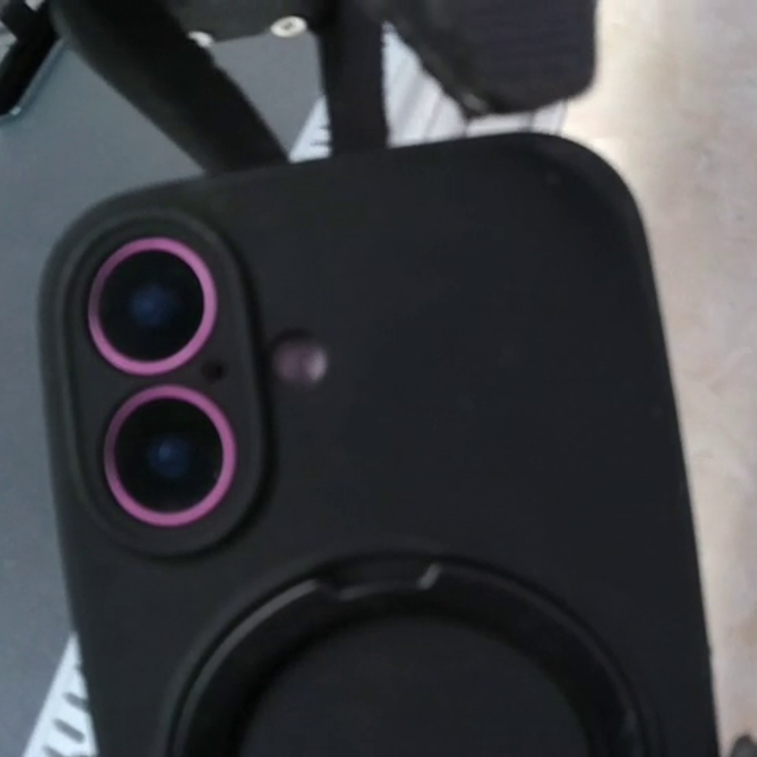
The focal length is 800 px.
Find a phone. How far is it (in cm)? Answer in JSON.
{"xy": [372, 500], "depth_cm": 8.9}
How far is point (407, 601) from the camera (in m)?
0.087
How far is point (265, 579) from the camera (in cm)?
8.8
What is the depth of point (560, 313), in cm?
9.0
